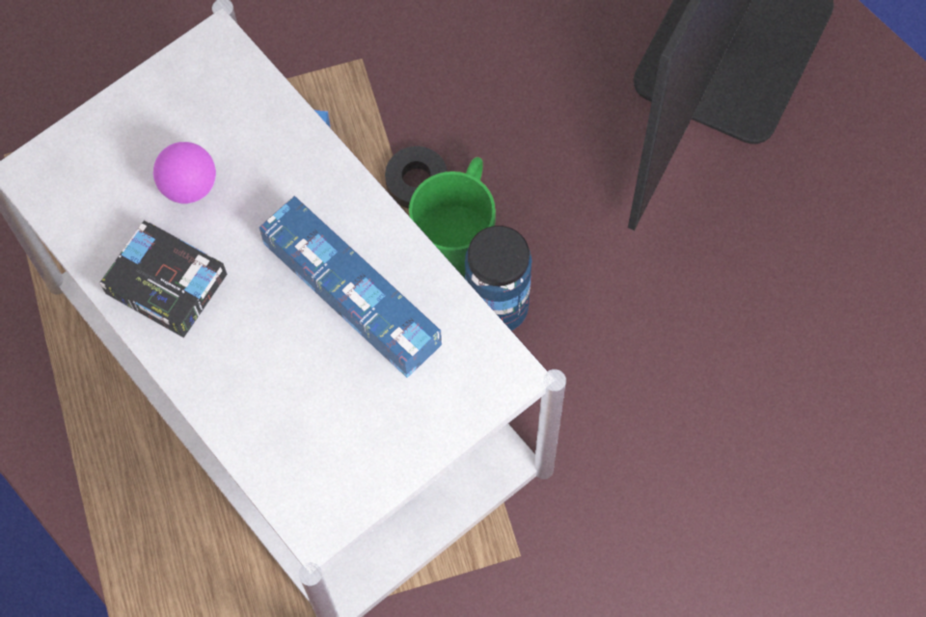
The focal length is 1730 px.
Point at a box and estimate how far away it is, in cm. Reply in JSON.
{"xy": [351, 286], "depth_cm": 152.1}
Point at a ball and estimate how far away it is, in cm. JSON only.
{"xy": [184, 173], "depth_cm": 154.8}
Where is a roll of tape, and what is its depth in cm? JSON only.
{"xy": [406, 164], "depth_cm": 190.6}
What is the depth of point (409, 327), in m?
1.51
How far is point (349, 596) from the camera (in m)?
1.73
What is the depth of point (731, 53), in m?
1.96
